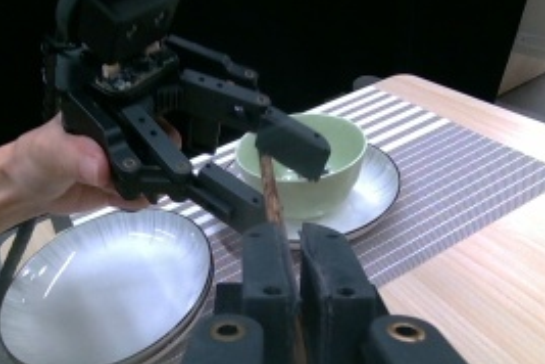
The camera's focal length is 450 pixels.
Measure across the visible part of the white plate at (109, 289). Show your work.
True size ≈ 17.4 cm
Edge pixels: (4, 345), (207, 243)
Size in the image = √((207 - 4)² + (345 - 243)²) = 227 px
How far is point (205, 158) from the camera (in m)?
0.568
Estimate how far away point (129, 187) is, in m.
0.197
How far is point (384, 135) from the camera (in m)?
0.539
